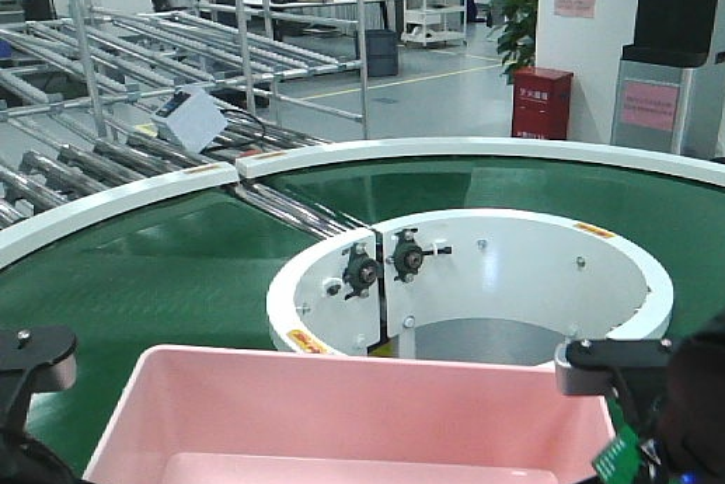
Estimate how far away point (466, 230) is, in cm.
135.0
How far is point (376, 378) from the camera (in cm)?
49.8
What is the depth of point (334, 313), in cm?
122.8
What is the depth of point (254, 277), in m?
1.174
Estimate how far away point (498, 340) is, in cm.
258.3
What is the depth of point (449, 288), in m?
1.398
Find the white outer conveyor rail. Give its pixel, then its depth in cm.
(32, 234), 125.9 cm
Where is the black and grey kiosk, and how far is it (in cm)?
(665, 100), 332.0 cm
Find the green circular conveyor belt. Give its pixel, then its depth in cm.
(202, 272), 119.4 cm
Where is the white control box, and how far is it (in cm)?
(185, 114), 199.5 cm
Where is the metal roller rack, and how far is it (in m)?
(89, 54), 2.078 m
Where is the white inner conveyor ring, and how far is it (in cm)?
(490, 284), 140.8 cm
